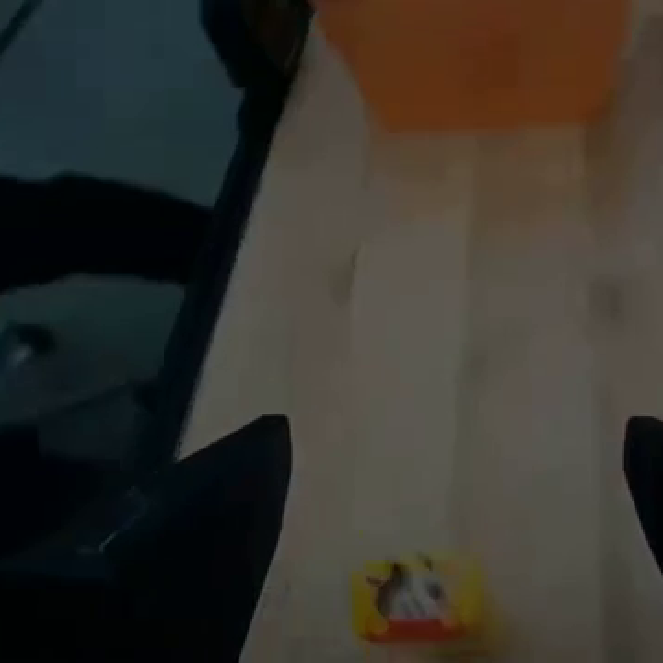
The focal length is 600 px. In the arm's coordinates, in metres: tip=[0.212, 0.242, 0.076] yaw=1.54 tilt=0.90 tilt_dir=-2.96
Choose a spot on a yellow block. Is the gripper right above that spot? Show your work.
Yellow block: at (415, 599)
Where the gripper would land: (511, 533)
Gap right in the image ≈ -0.012 m
Gap up in the image ≈ -0.026 m
Image right, in the arm's axes = (cos(yaw), sin(yaw)) = (cos(1.54), sin(1.54)) = (0.031, 1.000)
Image up, in the arm's axes = (-sin(yaw), cos(yaw)) = (-1.000, 0.031)
Move = gap right × image right + gap up × image up = -0.012 × (0.031, 1.000) + (-0.026) × (-1.000, 0.031) = (0.026, -0.013) m
Target = tip + move = (0.212, 0.242) + (0.026, -0.013) = (0.238, 0.229) m
Length of the move = √(0.026² + (-0.013)²) = 0.029 m
Lined up (within 0.02 m)? 0.029 ≥ 0.02, so no
